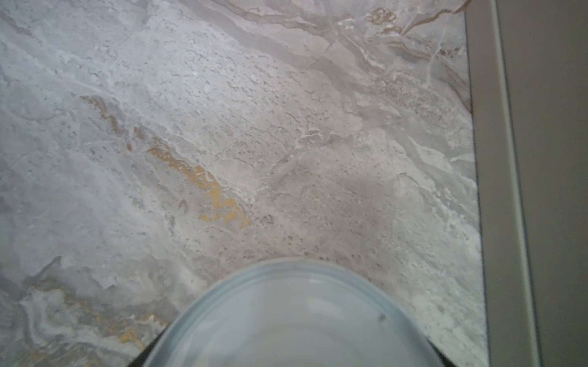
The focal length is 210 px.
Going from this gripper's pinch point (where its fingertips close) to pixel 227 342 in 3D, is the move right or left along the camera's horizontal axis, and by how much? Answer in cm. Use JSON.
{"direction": "left", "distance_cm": 2.7}

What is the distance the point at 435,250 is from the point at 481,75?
4.84 inches

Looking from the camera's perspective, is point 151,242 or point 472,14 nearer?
point 151,242

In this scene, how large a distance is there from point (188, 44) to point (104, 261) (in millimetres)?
135

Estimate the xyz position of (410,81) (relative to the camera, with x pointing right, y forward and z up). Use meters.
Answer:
(0.089, 0.149, 0.073)

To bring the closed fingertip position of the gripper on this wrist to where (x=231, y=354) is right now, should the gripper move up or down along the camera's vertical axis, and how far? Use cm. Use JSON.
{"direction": "down", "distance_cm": 1.9}

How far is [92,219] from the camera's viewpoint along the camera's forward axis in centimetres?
11.0

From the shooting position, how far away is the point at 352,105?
14.0 cm

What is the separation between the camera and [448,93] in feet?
0.489

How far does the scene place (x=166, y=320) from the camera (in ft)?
0.334

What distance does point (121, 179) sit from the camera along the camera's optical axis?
0.116 m

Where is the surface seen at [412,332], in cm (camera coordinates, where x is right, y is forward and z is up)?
(4.2, 6.9, -4.5)

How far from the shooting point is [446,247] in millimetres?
122

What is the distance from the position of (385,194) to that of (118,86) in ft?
0.585

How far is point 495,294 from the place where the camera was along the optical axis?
11.2 cm

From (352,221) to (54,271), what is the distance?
0.518ft

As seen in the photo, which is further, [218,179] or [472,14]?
[472,14]

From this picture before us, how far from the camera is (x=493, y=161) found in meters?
0.127

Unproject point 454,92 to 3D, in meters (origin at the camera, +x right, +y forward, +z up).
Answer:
(0.121, 0.150, 0.066)

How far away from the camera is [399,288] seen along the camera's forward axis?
0.114 metres

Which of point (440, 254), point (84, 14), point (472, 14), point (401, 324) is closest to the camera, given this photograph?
point (401, 324)

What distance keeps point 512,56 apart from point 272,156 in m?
0.160

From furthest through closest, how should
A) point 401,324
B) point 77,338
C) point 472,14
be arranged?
point 472,14 > point 77,338 > point 401,324

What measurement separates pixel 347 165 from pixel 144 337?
137 mm

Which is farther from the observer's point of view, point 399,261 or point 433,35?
point 433,35

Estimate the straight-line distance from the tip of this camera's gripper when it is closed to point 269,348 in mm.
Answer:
20

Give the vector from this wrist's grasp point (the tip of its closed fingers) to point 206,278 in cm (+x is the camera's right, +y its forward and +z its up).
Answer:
(-4.2, 1.4, 0.7)
